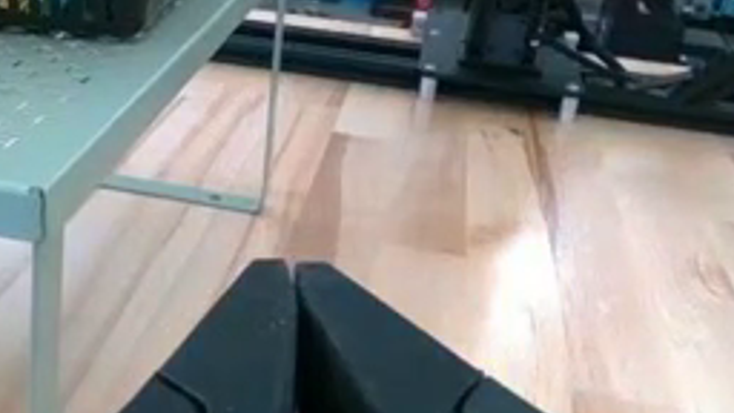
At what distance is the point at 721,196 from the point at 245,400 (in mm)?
612

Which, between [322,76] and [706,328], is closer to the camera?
[706,328]

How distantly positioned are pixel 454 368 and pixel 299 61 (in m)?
0.701

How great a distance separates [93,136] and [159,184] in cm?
33.2

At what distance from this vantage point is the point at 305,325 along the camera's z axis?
9.0cm

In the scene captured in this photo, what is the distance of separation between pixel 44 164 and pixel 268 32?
618 mm

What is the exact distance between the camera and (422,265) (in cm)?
50.1

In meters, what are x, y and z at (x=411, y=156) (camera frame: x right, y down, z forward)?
(0.027, -0.034, 0.630)

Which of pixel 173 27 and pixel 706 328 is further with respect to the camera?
pixel 706 328

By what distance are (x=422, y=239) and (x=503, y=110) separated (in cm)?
24.3

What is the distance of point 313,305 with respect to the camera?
0.093 meters

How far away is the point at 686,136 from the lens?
2.410 feet

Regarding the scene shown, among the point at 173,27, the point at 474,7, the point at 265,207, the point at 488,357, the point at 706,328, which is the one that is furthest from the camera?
the point at 474,7

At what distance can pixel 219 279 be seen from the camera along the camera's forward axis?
0.455 metres

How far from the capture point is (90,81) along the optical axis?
24.7cm

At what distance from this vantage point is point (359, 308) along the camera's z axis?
0.091m

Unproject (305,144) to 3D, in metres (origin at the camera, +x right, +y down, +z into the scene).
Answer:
(-0.044, -0.042, 0.627)

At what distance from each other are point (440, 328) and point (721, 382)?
0.122 meters

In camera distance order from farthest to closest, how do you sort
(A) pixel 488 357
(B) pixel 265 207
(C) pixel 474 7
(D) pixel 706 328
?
(C) pixel 474 7
(B) pixel 265 207
(D) pixel 706 328
(A) pixel 488 357

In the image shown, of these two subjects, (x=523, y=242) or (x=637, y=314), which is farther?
(x=523, y=242)

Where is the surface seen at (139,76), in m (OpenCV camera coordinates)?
(-0.064, -0.037, 0.254)

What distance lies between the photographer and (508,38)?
739 millimetres

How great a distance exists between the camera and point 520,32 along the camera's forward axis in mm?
737
